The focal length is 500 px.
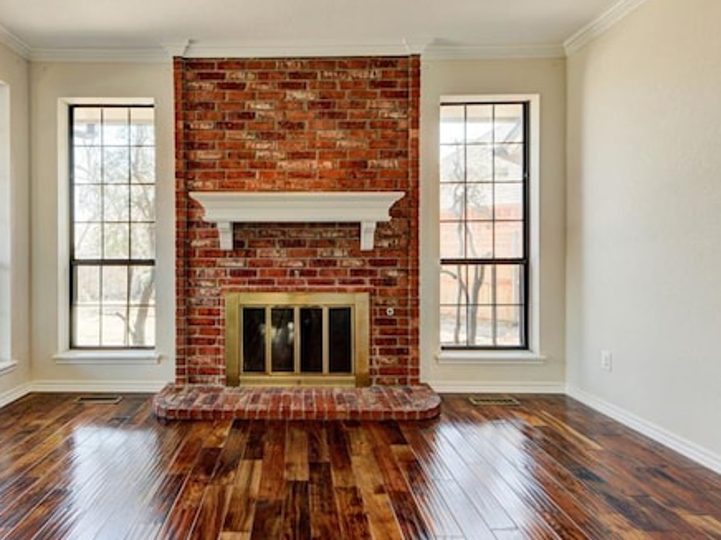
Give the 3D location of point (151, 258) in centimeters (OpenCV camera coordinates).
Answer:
(-168, -9, 381)

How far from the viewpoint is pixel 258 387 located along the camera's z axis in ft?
12.2

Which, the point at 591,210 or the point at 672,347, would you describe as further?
the point at 591,210

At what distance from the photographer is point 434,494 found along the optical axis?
230 cm

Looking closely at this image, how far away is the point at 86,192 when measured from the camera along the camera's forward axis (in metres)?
3.74

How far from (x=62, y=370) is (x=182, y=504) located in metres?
2.23

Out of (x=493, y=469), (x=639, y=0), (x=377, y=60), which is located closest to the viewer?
(x=493, y=469)

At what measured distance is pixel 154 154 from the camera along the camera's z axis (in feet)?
12.2

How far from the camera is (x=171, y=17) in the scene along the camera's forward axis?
318 cm

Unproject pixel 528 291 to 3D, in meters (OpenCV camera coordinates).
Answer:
(1.30, 0.17, 4.18)

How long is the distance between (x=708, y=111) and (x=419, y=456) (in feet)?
7.54

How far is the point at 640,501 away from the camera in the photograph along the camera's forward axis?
2363 mm

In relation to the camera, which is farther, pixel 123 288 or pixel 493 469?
pixel 123 288

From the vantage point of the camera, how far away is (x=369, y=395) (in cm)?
357

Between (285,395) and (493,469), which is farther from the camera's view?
(285,395)

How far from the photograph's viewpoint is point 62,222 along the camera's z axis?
3.63m

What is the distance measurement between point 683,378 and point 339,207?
2.22m

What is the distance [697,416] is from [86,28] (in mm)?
4401

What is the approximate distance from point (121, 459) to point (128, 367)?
136cm

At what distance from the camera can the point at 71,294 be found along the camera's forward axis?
374cm

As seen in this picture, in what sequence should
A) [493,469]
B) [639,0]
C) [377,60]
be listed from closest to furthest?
[493,469] → [639,0] → [377,60]

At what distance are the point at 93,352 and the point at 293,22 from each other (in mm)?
2883

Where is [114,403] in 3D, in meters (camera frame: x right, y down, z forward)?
(-1.76, 0.96, 3.39)
